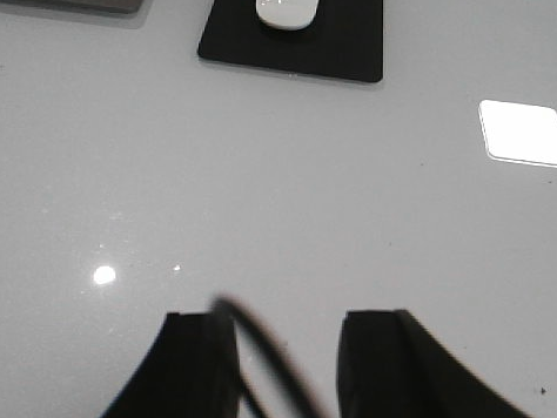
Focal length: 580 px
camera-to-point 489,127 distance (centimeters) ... 48.1
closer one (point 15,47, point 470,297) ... point 470,297
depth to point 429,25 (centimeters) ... 56.9
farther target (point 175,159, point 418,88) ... point 418,88
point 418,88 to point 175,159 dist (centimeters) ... 22.4
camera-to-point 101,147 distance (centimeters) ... 42.9
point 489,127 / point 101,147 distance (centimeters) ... 31.1
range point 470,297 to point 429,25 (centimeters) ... 30.8
